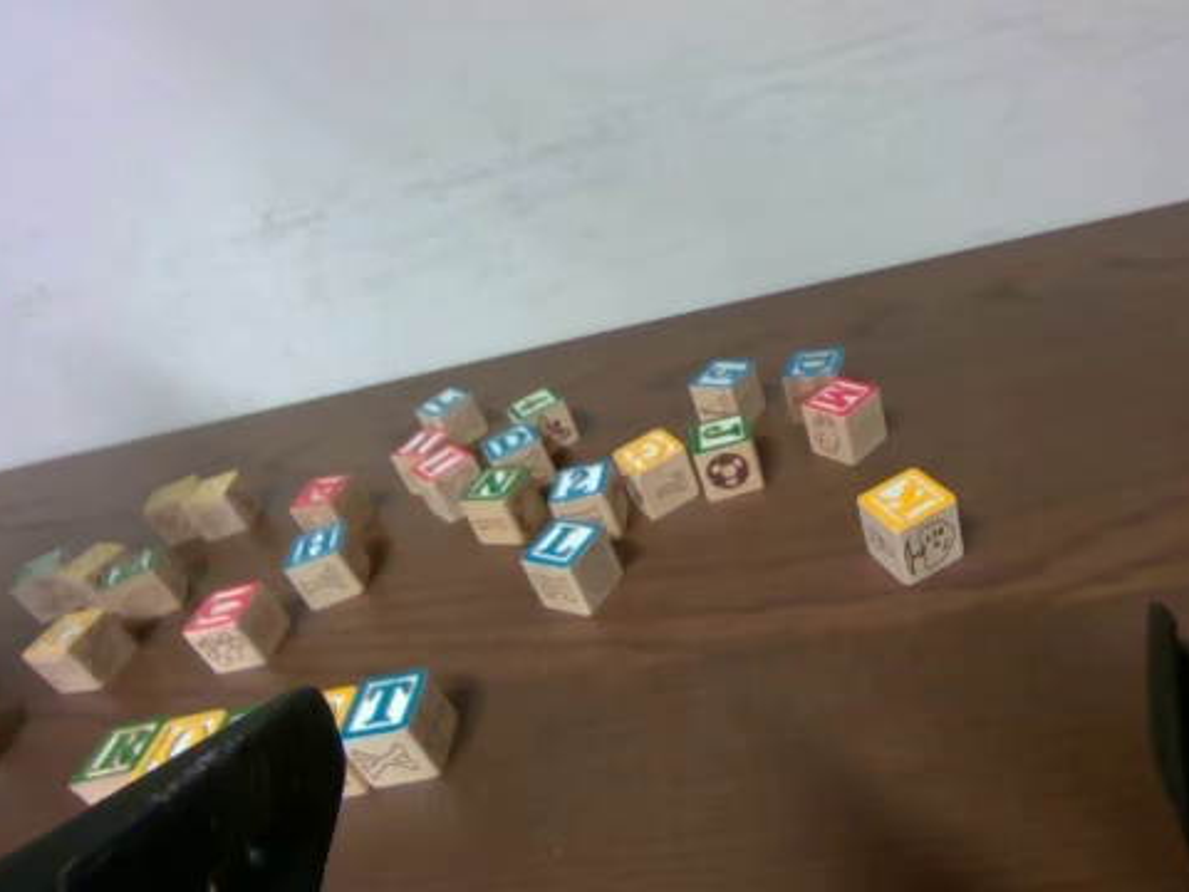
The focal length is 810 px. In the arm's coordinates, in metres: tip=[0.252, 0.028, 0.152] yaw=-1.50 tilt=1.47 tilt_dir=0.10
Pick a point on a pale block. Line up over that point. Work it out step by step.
Pale block: pixel (239, 628)
Spot straight below the gripper: below the picture
Gap right in the picture ≈ -0.274 m
Gap up in the picture ≈ 0.221 m
Picture right, in the arm's axes = (cos(yaw), sin(yaw)) = (cos(-1.50), sin(-1.50)) = (0.071, -0.997)
Picture up, in the arm's axes = (-sin(yaw), cos(yaw)) = (0.997, 0.071)
Move = gap right × picture right + gap up × picture up = -0.274 × (0.071, -0.997) + 0.221 × (0.997, 0.071) = (0.201, 0.289) m
Goal = tip + move = (0.252, 0.028) + (0.201, 0.289) = (0.453, 0.317) m
Distance to move = √(0.201² + 0.289²) = 0.352 m
Lined up before the move (within 0.02 m)? 0.352 ≥ 0.02, so no
